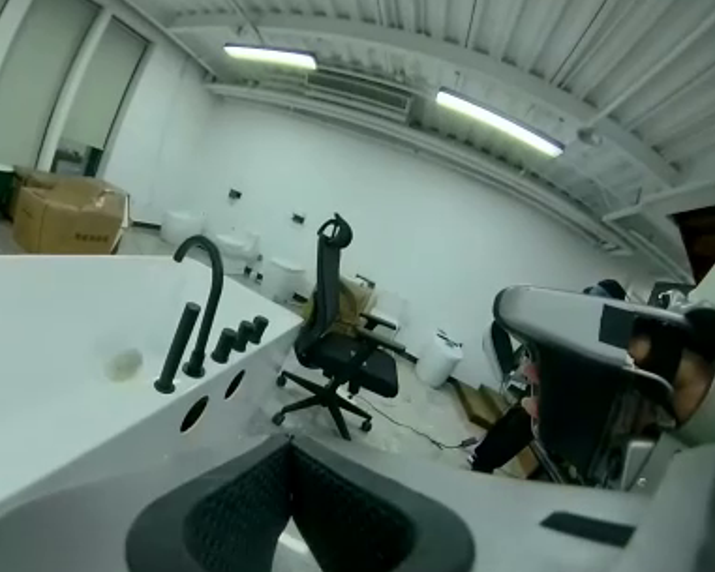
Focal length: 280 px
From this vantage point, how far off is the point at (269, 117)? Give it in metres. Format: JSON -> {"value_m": 3.92}
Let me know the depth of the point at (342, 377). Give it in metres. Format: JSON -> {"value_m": 1.34}
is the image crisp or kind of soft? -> It's fairly soft and blurry, with a slight greenish tint.
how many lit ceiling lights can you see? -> Two lit lights.
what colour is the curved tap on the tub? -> The curved tap is black.
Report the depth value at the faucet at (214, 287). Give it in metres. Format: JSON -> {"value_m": 0.52}
